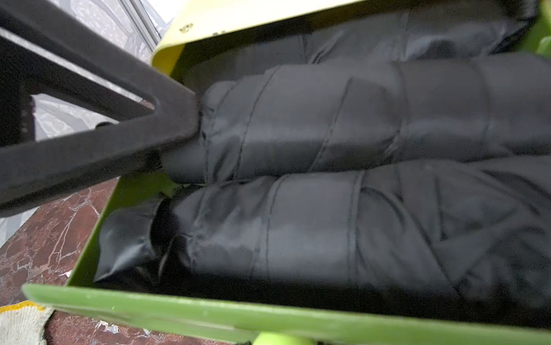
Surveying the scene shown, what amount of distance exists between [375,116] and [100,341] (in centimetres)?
37.8

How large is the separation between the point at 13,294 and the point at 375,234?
54.6cm

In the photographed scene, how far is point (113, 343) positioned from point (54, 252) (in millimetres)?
212

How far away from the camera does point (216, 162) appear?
0.341 feet

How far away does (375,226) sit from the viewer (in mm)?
79

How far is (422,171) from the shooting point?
0.086 m

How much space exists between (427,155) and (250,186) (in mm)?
63

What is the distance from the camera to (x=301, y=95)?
10.0 cm

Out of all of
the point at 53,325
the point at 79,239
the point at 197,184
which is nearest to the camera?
the point at 197,184

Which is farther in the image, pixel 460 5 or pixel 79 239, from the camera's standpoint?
pixel 79 239

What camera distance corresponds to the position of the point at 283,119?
0.317ft

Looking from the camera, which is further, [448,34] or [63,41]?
[448,34]

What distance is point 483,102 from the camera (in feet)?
0.301

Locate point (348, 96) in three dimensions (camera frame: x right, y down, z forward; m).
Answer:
(0.025, -0.024, 0.097)

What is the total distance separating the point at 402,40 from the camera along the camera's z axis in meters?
0.118

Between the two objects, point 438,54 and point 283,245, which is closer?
point 283,245

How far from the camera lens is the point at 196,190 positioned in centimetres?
11.0

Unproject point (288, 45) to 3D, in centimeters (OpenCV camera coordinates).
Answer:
(0.7, -5.8, 14.2)

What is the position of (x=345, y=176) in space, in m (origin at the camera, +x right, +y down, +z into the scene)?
(0.023, 0.002, 0.091)

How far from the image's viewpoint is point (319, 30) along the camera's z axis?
0.138 metres

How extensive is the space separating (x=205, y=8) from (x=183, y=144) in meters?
0.101

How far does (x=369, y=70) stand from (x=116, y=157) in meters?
0.092

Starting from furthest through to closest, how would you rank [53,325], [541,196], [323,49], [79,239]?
[79,239] > [53,325] > [323,49] > [541,196]
